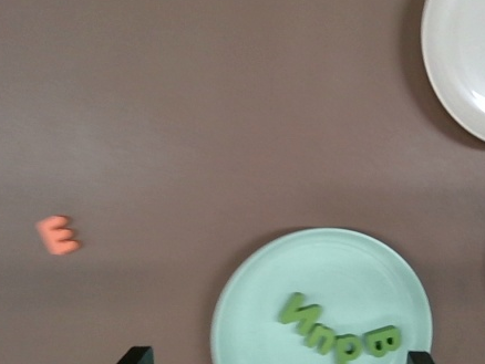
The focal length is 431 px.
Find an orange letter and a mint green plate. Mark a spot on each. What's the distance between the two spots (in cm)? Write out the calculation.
Orange letter: pixel (57, 235), depth ≈ 36.8 cm
Mint green plate: pixel (247, 317), depth ≈ 39.2 cm
Offset across the image ≈ 17.8 cm
Depth offset = 39.2 - 36.8 = 2.4 cm
Total distance = √(offset across the image² + depth offset²) = √(17.8² + 2.4²) = 18.0 cm
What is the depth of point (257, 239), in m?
0.397
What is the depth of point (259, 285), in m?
0.390
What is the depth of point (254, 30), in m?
0.382
